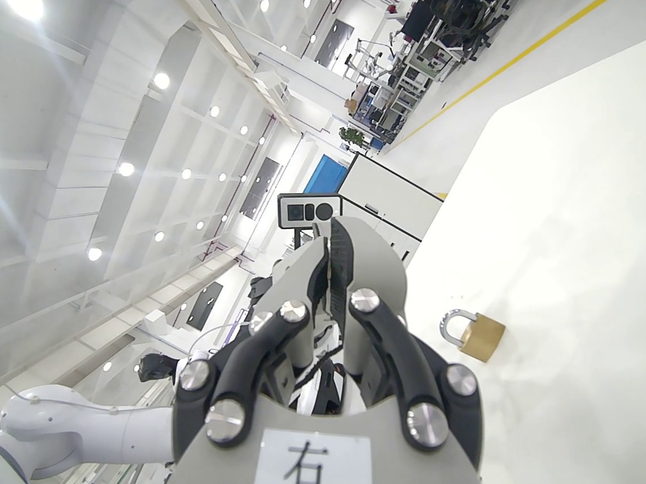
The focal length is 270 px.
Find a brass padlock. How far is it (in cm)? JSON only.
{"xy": [482, 338], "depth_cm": 27.2}
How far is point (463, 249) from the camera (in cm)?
41.1
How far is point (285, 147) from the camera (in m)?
6.43
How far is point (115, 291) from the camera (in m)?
4.34
